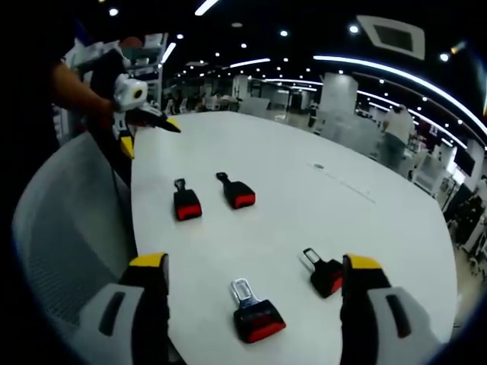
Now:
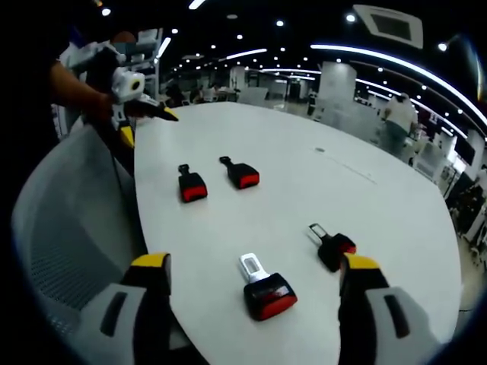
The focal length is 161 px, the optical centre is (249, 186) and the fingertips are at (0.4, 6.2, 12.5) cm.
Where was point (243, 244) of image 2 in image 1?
[236, 267]
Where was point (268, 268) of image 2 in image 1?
[259, 294]
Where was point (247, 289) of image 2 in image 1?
[237, 314]
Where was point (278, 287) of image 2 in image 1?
[267, 314]
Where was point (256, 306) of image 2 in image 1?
[245, 329]
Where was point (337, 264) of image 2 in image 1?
[329, 290]
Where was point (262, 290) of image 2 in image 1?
[252, 316]
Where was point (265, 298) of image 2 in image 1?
[254, 323]
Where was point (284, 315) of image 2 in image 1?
[272, 339]
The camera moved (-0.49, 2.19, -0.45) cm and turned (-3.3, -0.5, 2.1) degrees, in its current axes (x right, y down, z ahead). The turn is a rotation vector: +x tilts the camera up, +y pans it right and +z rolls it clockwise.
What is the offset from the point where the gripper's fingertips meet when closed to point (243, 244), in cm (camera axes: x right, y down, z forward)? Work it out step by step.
Same point in image 1: (236, 267)
Lens distortion: too large to triangulate
Depth ≈ 22.2 cm
Right of the camera ≈ -0.7 cm
Down from the camera ≈ 8.4 cm
Offset = (right, down, depth) - fingertips = (-0.7, 8.4, 22.2) - (0.4, 6.2, 12.5) = (-1.1, 2.2, 9.7) cm
Between the fingers? no
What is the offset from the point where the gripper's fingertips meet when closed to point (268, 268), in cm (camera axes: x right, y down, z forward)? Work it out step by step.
Same point in image 1: (259, 294)
Lens distortion: too large to triangulate
Depth ≈ 19.2 cm
Right of the camera ≈ 2.6 cm
Down from the camera ≈ 10.8 cm
Offset = (right, down, depth) - fingertips = (2.6, 10.8, 19.2) - (0.4, 6.2, 12.5) = (2.2, 4.6, 6.7) cm
Between the fingers? no
